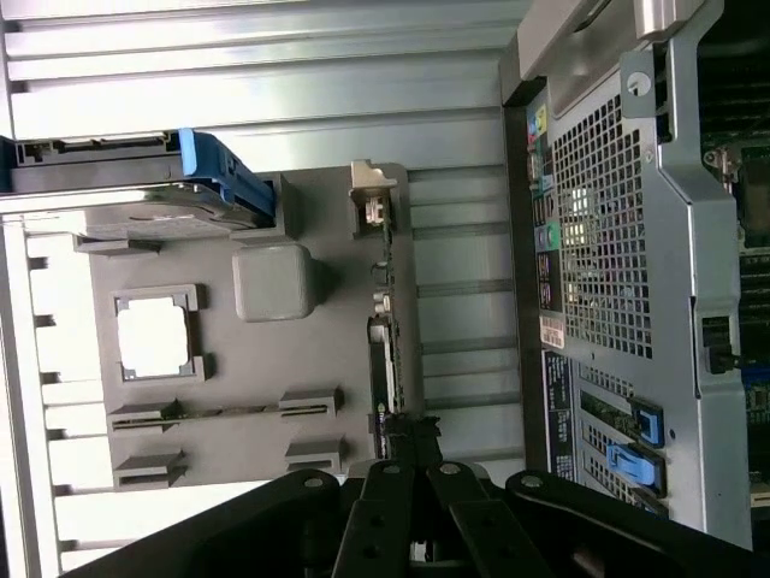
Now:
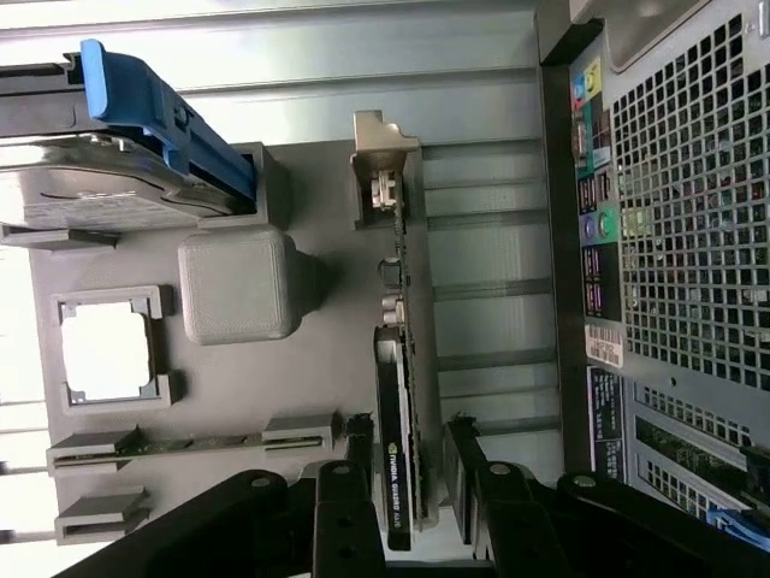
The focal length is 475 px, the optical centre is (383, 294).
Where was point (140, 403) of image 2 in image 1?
[179, 379]
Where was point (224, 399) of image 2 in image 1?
[246, 377]
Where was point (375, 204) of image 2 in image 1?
[368, 220]
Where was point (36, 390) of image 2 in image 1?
[93, 370]
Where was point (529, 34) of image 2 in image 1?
[494, 80]
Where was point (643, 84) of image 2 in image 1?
[572, 129]
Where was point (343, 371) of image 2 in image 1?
[344, 354]
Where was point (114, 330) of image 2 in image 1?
[160, 320]
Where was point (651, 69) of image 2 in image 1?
[578, 118]
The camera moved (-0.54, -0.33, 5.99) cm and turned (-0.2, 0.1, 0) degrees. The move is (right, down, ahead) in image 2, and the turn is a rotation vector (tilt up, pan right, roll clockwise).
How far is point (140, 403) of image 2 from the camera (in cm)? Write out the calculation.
Same point in image 1: (179, 379)
Lens distortion: small
Corrected for the turn = (179, 379) rotated by (0.2, -0.1, 0) degrees = (178, 377)
Disparity in x = 178 - 140 = 38 px
Pixels from centre = 178 - 383 = -205 px
Depth = (focal length * move right - pixels from centre * move ahead) / disparity = (475 * (-0.54) - (-205) * 5.99) / 38 = (-256.5 - (-1227.95)) / 38 = 971.45 / 38 = 25.6 cm
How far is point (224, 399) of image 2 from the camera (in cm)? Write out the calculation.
Same point in image 1: (246, 377)
Lens distortion: small
Corrected for the turn = (246, 377) rotated by (0.2, -0.1, 0) degrees = (245, 375)
Disparity in y = 375 - 399 = -24 px
Pixels from centre = 375 - 294 = 81 px
Depth = (focal length * move down - pixels from centre * move ahead) / disparity = (475 * (-0.33) - 81 * 5.99) / (-24) = (-156.75 - 485.19) / (-24) = -641.94 / (-24) = 26.7 cm
